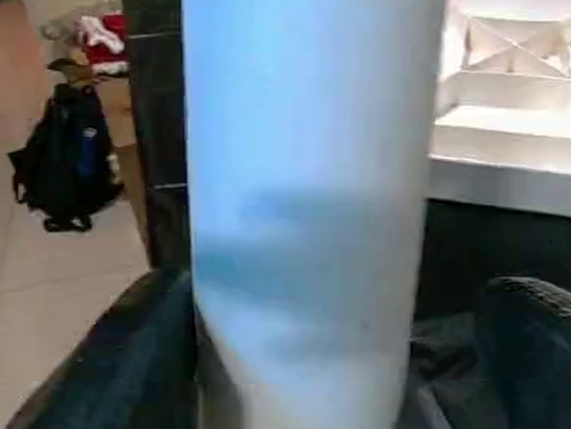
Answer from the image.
Input: Let me know how far beyond pixel [206, 103] pixel [159, 217] sits along the viewing direction.
Output: Just about 320 millimetres.
Input: Could you tell me how far apart pixel [261, 18] and pixel [257, 341] really are?
Output: Around 45 millimetres, point to point.
Input: How far does the camera sit from pixel [257, 341]?
Output: Around 78 millimetres.
Input: In this picture, how far from the camera is pixel [261, 18]?
Output: Depth: 71 millimetres.
Input: What distance separates pixel [206, 103] from pixel [402, 257]?
Output: I'd say 36 millimetres.
